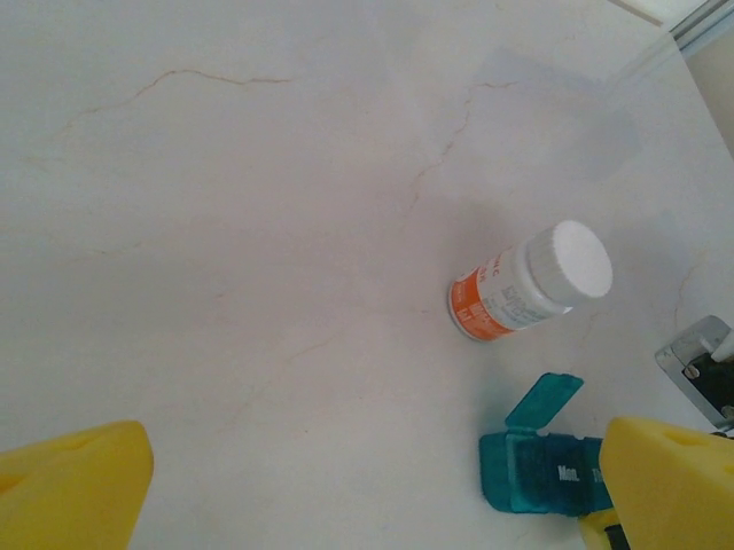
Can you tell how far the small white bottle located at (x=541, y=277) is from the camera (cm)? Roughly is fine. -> 22cm.
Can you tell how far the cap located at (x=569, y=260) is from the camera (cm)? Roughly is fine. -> 21cm.
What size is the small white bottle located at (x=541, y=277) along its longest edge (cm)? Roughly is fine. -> 9cm.
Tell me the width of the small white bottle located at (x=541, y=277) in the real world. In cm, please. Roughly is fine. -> 4cm.
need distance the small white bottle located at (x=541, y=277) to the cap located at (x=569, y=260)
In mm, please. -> 15mm.
